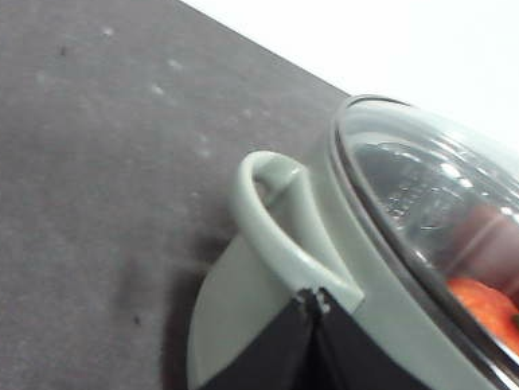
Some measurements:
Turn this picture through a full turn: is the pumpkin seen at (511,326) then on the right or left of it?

right

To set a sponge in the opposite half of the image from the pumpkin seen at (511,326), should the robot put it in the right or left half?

left

